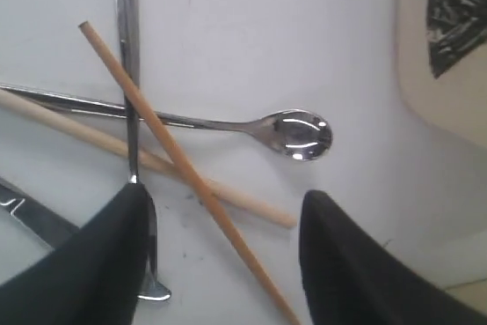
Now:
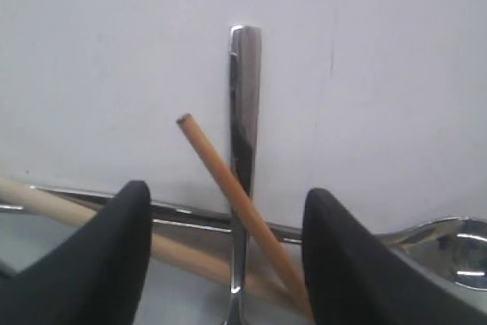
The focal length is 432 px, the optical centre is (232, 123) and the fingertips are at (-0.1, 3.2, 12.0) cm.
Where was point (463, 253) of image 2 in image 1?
[289, 133]
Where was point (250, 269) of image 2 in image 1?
[143, 146]
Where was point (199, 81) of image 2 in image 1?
[93, 7]
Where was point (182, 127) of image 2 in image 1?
[82, 29]
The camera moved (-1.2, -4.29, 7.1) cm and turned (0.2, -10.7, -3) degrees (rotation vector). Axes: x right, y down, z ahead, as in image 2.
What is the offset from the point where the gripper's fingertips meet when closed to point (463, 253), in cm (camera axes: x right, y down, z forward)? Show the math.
Same point in image 1: (289, 133)
Lens distortion: small
With the camera's turn undone = (289, 133) rotated by (-0.2, 10.7, 3) degrees = (373, 140)
Disparity in y = 140 − 253 = -113 px
Pixels from centre = 140 − 123 = 17 px
Depth = (focal length × move down − pixels from centre × move ahead) ÷ disparity = (432 × (-4.29) − 17 × 7.1) ÷ (-113) = (-1853.28 − 120.7) ÷ (-113) = -1973.98 ÷ (-113) = 17.5 cm
Right of the camera ≈ 9.3 cm
Down from the camera ≈ 5.1 cm
From the fingertips = (right, down, depth) − fingertips = (9.3, 5.1, 17.5) − (-0.1, 3.2, 12.0) = (9.4, 1.9, 5.5) cm
Would closing now pinch that exact spot? no
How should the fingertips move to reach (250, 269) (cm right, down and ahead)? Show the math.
Same point in image 1: (143, 146)
Lens distortion: small
With the camera's turn undone = (143, 146) rotated by (-0.2, 10.7, 3) degrees = (224, 145)
Disparity in y = 145 − 269 = -124 px
Pixels from centre = 145 − 123 = 22 px
Depth = (focal length × move down − pixels from centre × move ahead) ÷ disparity = (432 × (-4.29) − 22 × 7.1) ÷ (-124) = (-1853.28 − 156.2) ÷ (-124) = -2009.48 ÷ (-124) = 16.2 cm
Right of the camera = (x − centre x) × depth ÷ focal length = (250 − 232) × 16.2 ÷ 432 = 0.7 cm
Down from the camera = (y − centre y) × depth ÷ focal length = (269 − 123) × 16.2 ÷ 432 = 5.5 cm
From the fingertips = (right, down, depth) − fingertips = (0.7, 5.5, 16.2) − (-0.1, 3.2, 12.0) = (0.8, 2.3, 4.2) cm
Would closing now pinch that exact spot? no
